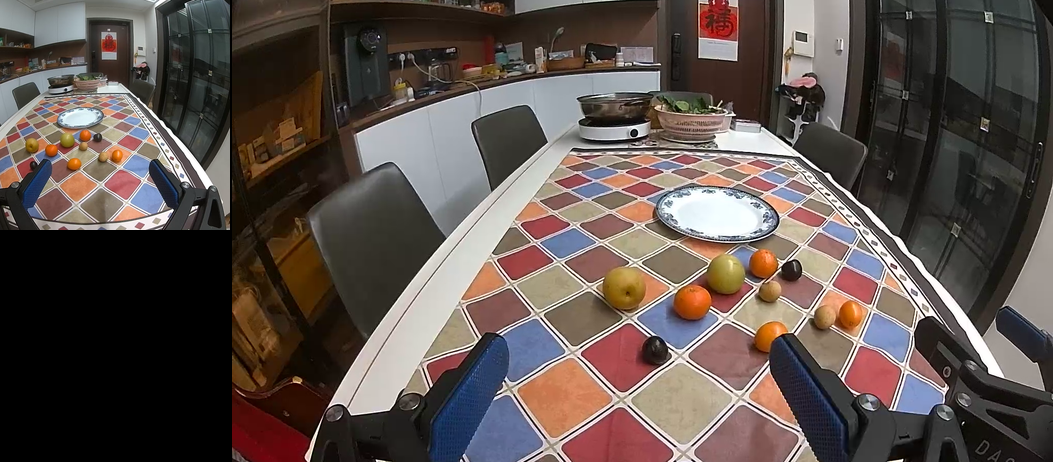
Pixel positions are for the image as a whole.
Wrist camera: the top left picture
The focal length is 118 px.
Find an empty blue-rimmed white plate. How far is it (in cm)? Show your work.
Pixel: (98, 115)
Endpoints: (57, 117), (103, 117)
Size in the image = 103 - 57 = 46 px
Physical size: about 21.7 cm
Distance from the camera = focal length * physical size / size in the image = 118 * 21.7 / 46 = 55.7 cm
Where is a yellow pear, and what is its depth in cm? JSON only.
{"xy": [32, 145], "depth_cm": 32.5}
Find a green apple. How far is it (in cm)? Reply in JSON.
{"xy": [67, 140], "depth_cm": 35.5}
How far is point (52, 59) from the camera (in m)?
2.00
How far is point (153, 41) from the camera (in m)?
1.58
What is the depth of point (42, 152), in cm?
34.6
